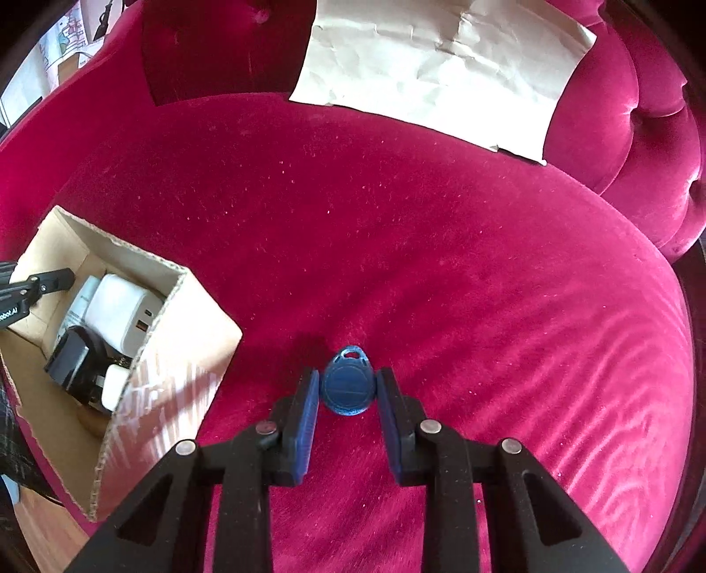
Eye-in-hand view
How wide does the blue key fob measure? Report lengths in centimeters.
Answer: About 2.5cm across.
Depth to the cardboard box @ column 177, row 370, please. Report lengths in centimeters.
Answer: 9.2cm, roughly.
Checking: how far is the cardboard box @ column 177, row 370 from the small white adapter @ column 121, row 313? Report lengths in centimeters.
Answer: Approximately 7.0cm.
